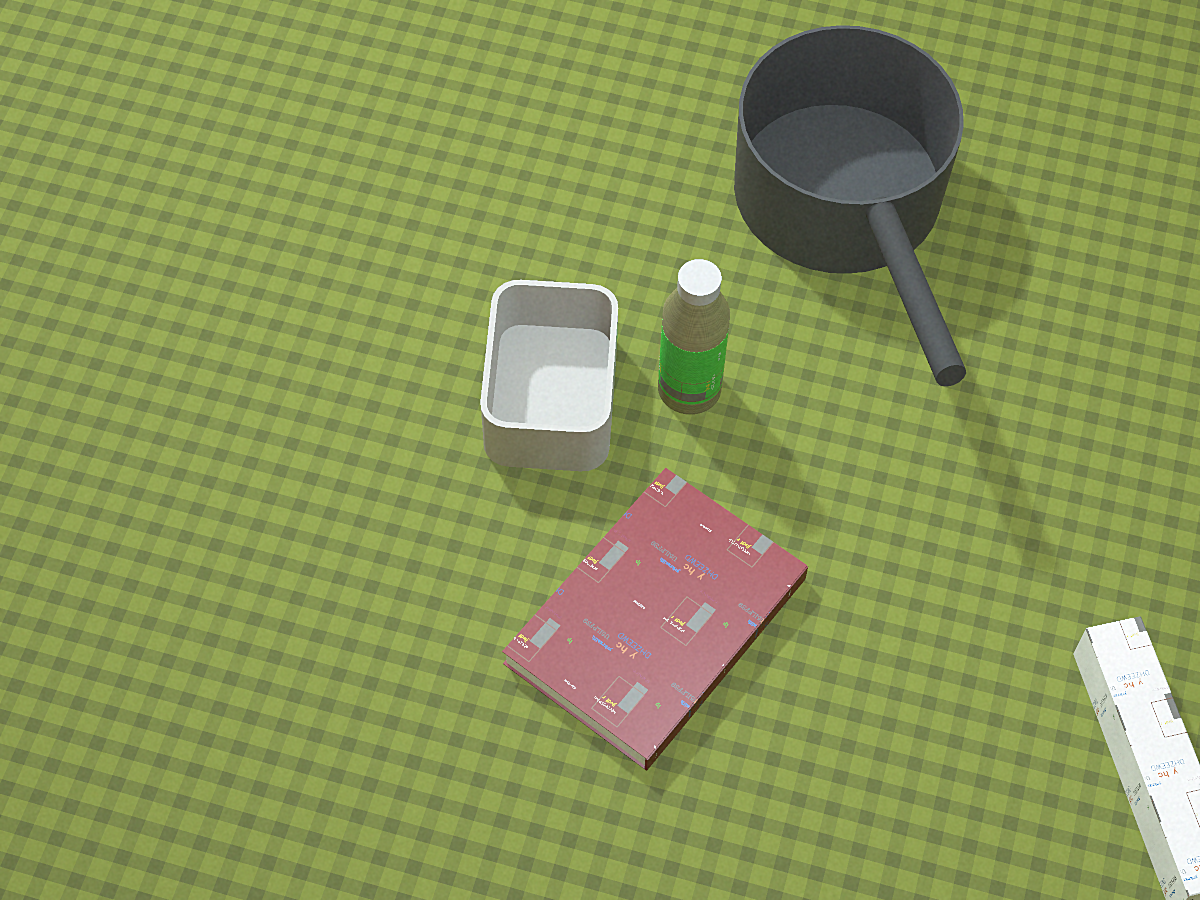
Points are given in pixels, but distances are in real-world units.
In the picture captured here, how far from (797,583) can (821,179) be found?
14.22 inches

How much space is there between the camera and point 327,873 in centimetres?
143.0

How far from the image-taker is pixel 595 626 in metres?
1.497

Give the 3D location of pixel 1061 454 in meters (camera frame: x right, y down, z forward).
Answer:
(0.342, 0.003, 1.593)

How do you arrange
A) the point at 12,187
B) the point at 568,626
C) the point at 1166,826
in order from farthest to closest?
the point at 12,187
the point at 568,626
the point at 1166,826

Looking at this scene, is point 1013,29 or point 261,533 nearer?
point 261,533

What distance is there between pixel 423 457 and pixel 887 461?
34.2 centimetres

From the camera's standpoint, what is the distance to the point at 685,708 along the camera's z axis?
57.77 inches

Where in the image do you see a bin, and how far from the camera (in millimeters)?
[549,375], 1618 millimeters

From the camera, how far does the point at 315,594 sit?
5.020ft

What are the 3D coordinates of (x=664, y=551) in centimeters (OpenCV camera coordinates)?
(4.6, 7.2, 152.6)

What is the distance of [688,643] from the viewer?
1491 millimetres

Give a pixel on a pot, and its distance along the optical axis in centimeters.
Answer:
(852, 147), 172.4 centimeters

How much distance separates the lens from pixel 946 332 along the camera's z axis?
150.4 cm

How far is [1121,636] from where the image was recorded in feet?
4.829

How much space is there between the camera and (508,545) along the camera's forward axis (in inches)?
61.05

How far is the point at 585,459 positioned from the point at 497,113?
0.338 metres

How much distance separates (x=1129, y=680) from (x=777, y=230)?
43.8 centimetres

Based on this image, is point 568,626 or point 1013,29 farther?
point 1013,29
